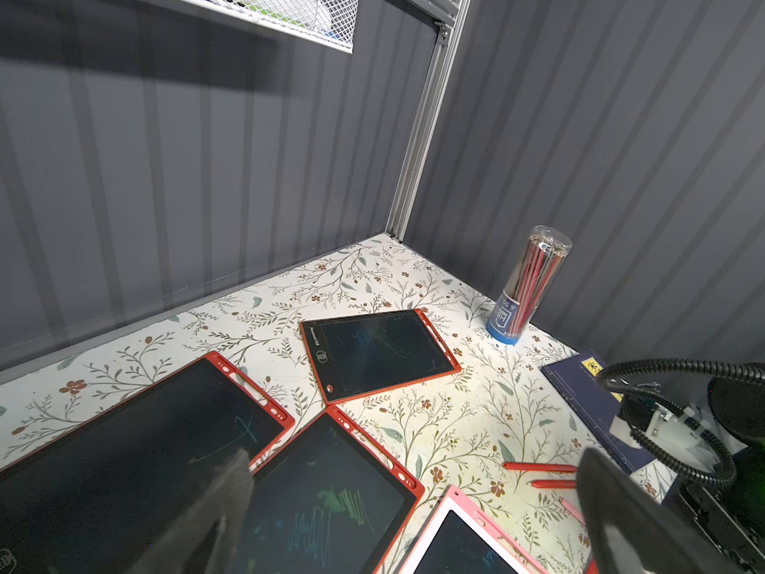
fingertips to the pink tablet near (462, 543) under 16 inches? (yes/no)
yes

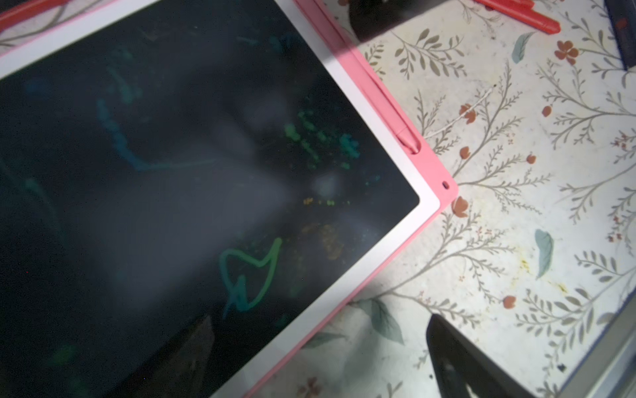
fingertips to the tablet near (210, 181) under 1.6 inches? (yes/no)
no

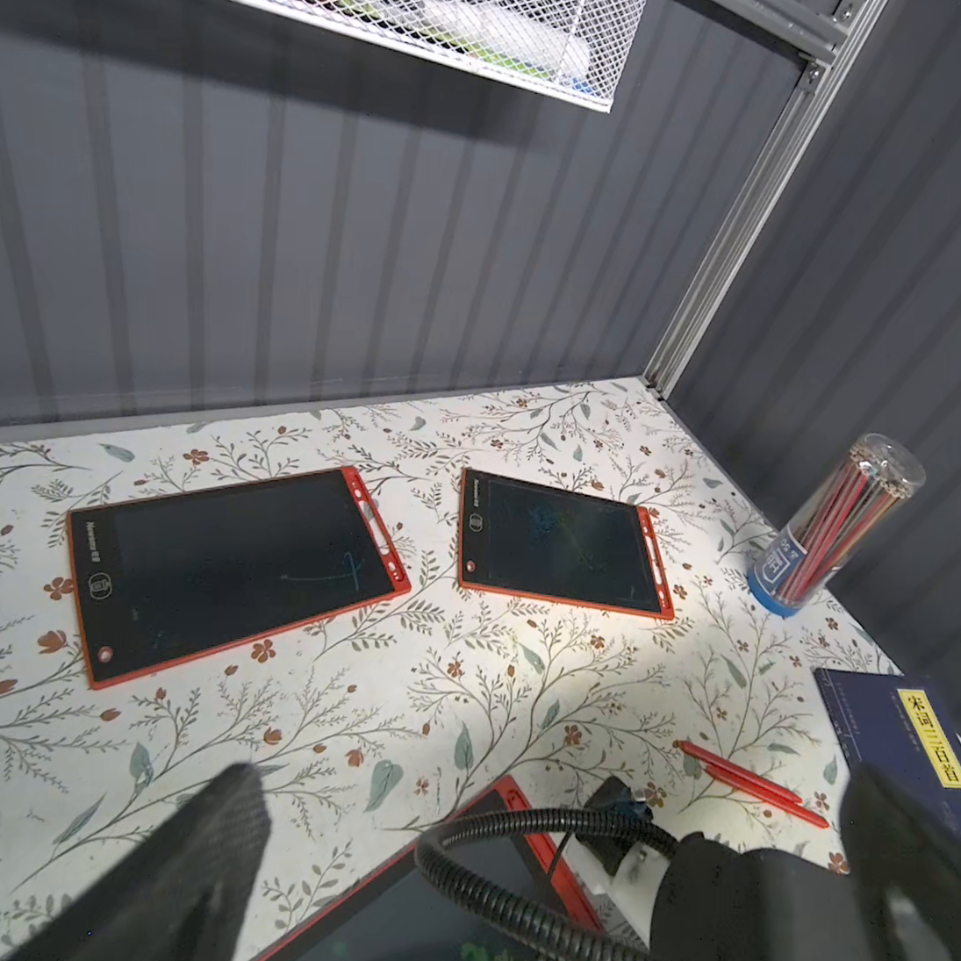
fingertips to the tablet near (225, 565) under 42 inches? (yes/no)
yes

